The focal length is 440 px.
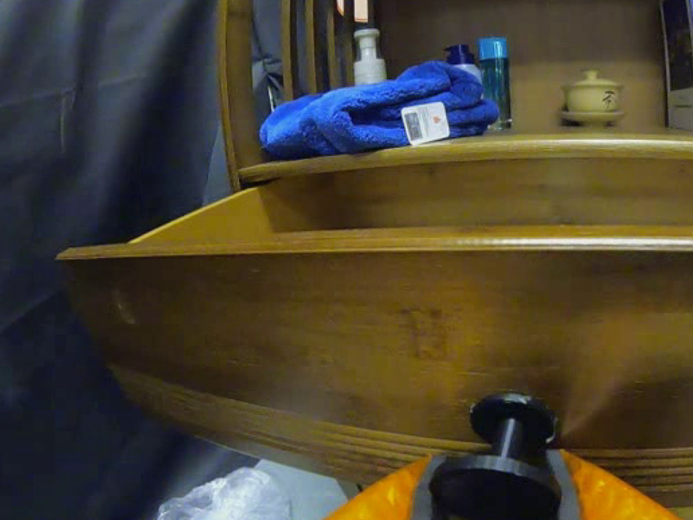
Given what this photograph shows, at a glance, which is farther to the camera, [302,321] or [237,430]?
[237,430]

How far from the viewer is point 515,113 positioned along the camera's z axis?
0.60 metres

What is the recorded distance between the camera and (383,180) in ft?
1.39

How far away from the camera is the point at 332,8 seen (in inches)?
20.05

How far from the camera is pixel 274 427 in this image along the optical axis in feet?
0.61

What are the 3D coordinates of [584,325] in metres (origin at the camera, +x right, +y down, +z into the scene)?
(0.064, 0.021, 0.106)

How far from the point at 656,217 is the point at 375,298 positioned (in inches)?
12.70

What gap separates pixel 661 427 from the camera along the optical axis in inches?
4.14

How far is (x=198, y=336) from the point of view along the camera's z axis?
0.18 metres

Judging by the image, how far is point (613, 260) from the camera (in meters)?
0.10

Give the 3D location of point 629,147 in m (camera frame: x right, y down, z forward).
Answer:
(0.186, -0.095, 0.247)

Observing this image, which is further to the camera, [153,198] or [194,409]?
[153,198]

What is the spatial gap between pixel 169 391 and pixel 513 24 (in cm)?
67.1

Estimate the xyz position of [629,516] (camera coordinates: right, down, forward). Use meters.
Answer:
(0.062, 0.073, 0.072)

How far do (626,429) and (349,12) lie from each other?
25.65 inches

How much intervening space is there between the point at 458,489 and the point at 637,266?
0.274 feet

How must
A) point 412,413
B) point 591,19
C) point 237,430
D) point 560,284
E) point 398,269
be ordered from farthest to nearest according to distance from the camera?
point 591,19, point 237,430, point 412,413, point 398,269, point 560,284

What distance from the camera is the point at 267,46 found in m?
1.12

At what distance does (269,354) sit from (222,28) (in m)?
0.37

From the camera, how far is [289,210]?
42.3 centimetres

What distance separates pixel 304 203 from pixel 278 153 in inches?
2.64

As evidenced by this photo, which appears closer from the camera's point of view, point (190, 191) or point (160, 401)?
point (160, 401)

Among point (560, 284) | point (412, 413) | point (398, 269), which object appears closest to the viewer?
point (560, 284)
